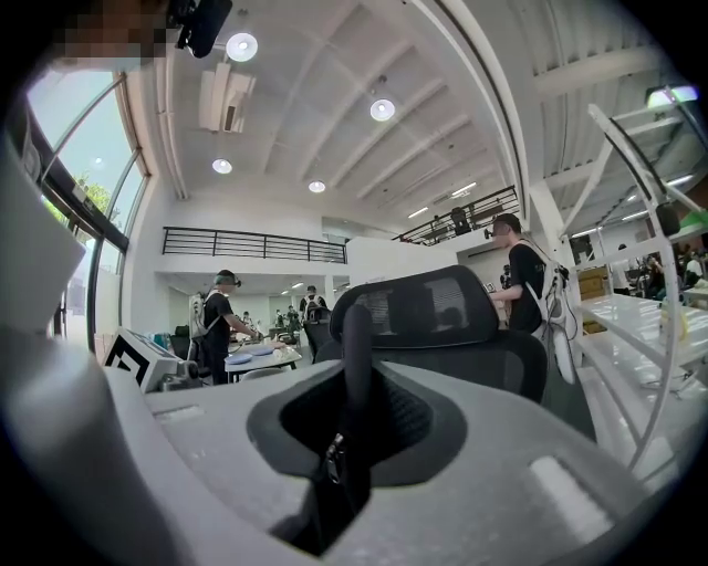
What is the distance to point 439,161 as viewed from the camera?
499.3cm

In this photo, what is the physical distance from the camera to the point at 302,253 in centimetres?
564.7

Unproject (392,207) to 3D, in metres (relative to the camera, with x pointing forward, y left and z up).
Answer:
(7.477, -1.623, 3.276)

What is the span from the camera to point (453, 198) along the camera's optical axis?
6196 mm

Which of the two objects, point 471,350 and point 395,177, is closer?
point 471,350

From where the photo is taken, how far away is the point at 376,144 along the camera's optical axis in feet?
15.096

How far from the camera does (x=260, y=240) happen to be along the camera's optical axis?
16.203ft

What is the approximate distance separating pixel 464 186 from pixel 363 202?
438.3 cm

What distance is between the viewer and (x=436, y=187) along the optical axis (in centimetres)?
617.2

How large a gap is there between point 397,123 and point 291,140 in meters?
3.227

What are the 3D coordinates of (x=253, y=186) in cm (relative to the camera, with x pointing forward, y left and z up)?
(497.9, 368.9, 322.2)

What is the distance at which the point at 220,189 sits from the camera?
4364 millimetres

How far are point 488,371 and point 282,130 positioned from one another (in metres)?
6.065

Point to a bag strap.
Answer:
(356,366)

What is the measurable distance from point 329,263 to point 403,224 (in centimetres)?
456.6

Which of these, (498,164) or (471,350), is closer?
(471,350)

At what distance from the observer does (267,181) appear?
522.7cm

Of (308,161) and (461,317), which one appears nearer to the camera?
(461,317)
